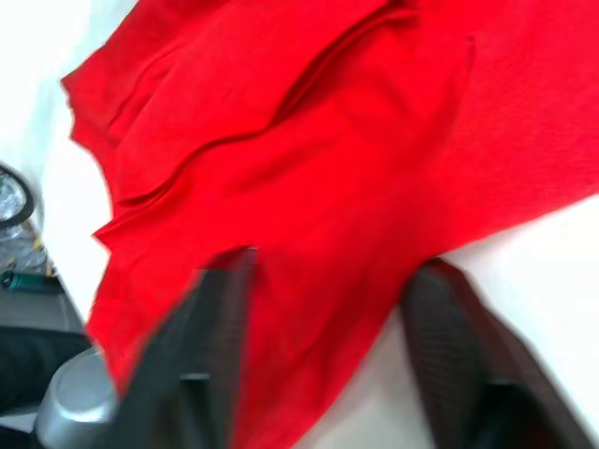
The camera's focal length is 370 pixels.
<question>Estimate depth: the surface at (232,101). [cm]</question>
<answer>Somewhere near 11.6 centimetres.</answer>
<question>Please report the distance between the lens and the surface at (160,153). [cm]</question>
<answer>The depth is 13.2 centimetres.</answer>
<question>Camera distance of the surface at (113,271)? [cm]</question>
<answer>Roughly 14.0 centimetres from the viewpoint.</answer>
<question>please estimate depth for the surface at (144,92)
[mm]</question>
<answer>The camera is 158 millimetres from the surface at (144,92).</answer>
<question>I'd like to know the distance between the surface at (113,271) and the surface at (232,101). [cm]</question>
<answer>I'd say 8.0 centimetres.</answer>
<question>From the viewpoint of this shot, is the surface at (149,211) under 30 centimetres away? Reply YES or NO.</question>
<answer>YES</answer>
